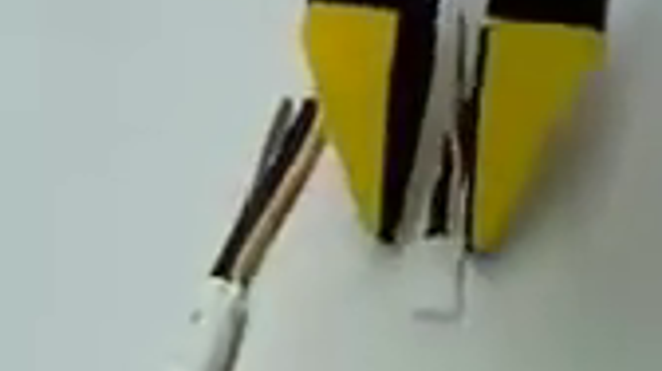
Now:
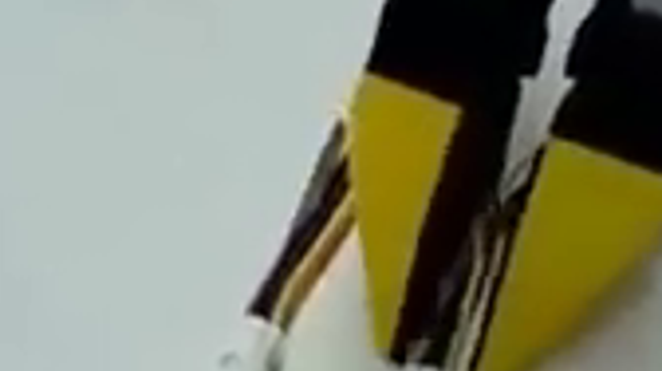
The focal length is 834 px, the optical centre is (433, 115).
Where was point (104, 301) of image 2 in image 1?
[94, 280]
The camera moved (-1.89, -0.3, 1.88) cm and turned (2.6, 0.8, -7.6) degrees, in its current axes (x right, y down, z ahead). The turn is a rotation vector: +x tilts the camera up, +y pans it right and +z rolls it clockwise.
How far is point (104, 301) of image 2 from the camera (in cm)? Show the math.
Match in image 1: (94, 280)
Lens distortion: too large to triangulate
Depth by eye ≈ 16.2 cm
